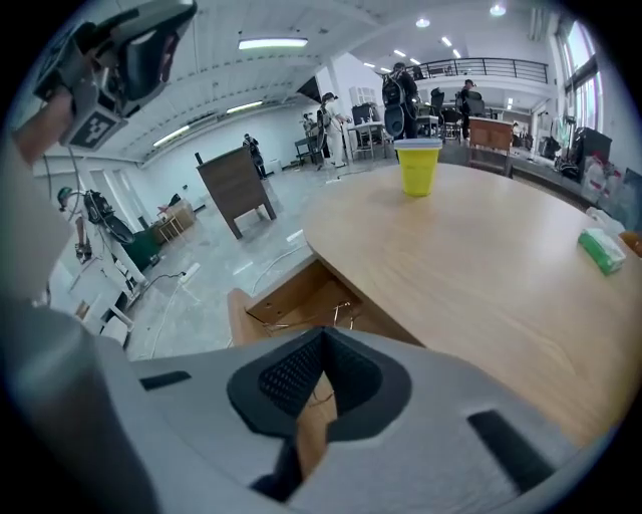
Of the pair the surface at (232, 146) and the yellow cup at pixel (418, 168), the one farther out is the surface at (232, 146).
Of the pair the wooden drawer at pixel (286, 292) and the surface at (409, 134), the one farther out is the surface at (409, 134).
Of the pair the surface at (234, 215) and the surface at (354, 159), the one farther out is the surface at (354, 159).
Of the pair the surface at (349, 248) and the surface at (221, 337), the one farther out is the surface at (221, 337).
